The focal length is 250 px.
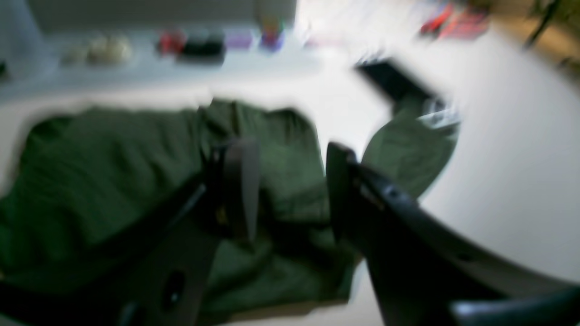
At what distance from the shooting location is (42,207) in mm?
242

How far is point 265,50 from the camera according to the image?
0.463 m

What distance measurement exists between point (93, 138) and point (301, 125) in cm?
26.3

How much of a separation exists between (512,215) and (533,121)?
0.206 meters

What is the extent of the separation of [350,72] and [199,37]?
300mm

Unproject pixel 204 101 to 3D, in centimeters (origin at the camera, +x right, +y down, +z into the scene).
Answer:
(-13.2, -9.5, 37.8)

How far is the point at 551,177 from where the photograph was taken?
33.4 cm

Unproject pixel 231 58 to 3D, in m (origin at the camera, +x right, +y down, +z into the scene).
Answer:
(-0.106, -0.188, 0.443)

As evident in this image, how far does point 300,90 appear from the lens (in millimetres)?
405

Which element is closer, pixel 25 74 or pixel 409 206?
pixel 409 206

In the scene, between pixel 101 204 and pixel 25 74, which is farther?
pixel 25 74

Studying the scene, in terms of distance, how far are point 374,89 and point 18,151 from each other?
0.495 meters

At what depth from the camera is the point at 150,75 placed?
0.406 metres

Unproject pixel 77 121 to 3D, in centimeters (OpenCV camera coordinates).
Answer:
(-27.5, -5.4, 31.7)

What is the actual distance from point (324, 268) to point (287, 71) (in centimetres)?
32.6

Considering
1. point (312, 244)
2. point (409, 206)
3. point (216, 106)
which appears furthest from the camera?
point (216, 106)

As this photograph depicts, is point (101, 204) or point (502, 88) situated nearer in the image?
point (101, 204)

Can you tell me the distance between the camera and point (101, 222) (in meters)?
0.247

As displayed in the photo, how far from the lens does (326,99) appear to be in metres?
0.397

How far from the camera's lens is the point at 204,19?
503 mm

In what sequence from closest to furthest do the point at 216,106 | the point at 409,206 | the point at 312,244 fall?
the point at 409,206 → the point at 312,244 → the point at 216,106

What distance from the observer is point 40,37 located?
1.477 ft

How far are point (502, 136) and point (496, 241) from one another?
18.3cm
